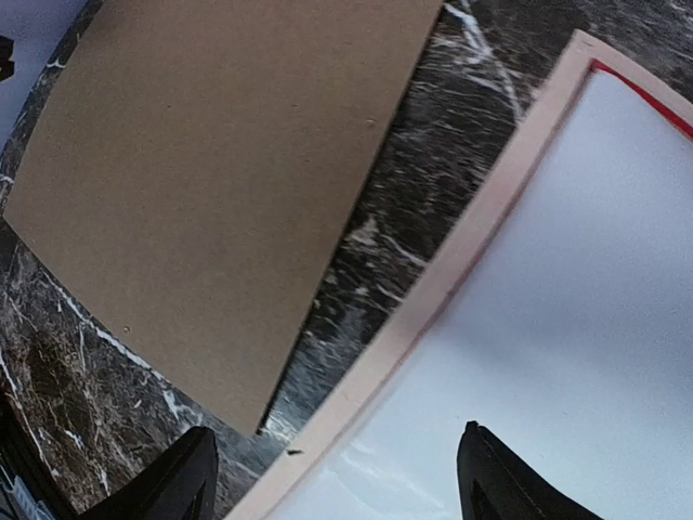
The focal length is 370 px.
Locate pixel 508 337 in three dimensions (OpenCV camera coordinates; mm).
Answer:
(82, 37, 162)

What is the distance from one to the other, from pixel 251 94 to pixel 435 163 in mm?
126

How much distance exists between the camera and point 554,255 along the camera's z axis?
15.9 centimetres

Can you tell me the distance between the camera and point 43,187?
29.4cm

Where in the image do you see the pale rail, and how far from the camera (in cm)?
(476, 228), 16.2 cm

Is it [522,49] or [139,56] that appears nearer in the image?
[522,49]

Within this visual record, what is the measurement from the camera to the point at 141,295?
22.7 cm

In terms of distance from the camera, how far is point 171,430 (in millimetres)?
212

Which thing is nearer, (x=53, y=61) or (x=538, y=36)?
(x=538, y=36)

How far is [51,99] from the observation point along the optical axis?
322mm

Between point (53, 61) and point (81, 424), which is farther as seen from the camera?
point (53, 61)

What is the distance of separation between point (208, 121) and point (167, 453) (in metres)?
0.211

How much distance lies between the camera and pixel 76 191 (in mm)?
270

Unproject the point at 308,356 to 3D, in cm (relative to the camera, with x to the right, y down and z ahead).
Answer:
(-1.5, 5.1, 19.1)

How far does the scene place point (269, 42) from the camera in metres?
0.223

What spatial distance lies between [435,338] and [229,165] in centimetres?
15.6

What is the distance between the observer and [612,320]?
0.146 m

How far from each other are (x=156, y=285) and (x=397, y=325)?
6.16 inches

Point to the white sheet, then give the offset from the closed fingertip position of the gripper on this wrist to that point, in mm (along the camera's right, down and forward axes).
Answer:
[585,291], offset (121, -37, 59)
